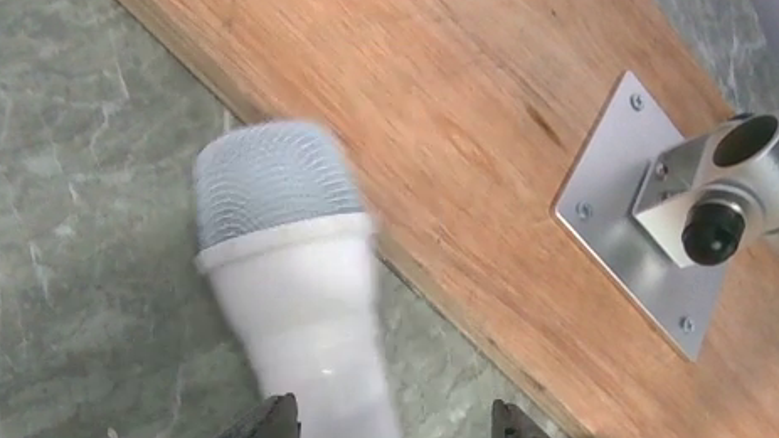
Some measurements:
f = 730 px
Which direction, left or right as seen in the image, should the white microphone located at (285,223) be nudged to get it farther from the metal bracket located at (616,174)? -> left
If a robot used the metal bracket located at (616,174)'s position as its estimate of where the white microphone located at (285,223) is, which way would that estimate be off in the image, right or left? -> right
Sorting objects by depth in ascending order, with depth measured from the camera, which comes first, the metal bracket located at (616,174) or the white microphone located at (285,223)? -> the white microphone
Which fits the blank to make this true, closer to or farther from: 'the metal bracket located at (616,174) is ___ the camera than the white microphone located at (285,223)'? -> farther from
